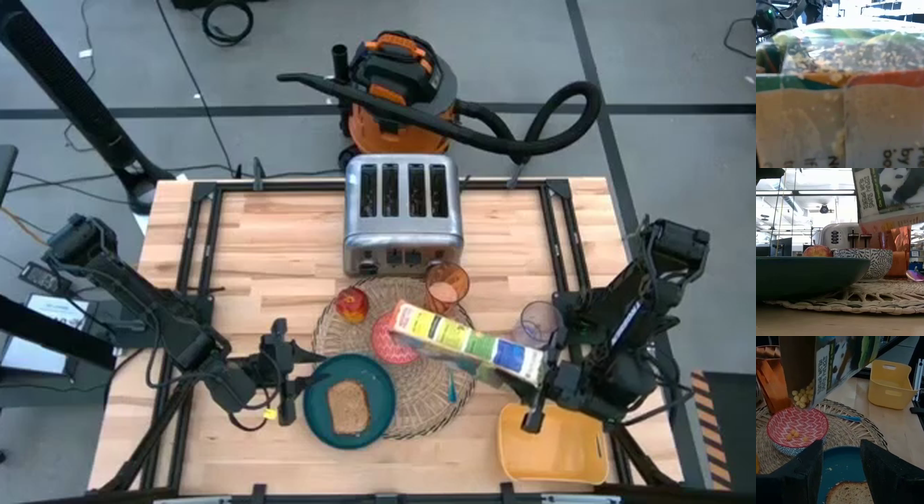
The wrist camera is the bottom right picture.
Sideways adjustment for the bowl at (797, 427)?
Something like 3.3 inches to the left.
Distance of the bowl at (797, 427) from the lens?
Estimated at 13.2 inches.
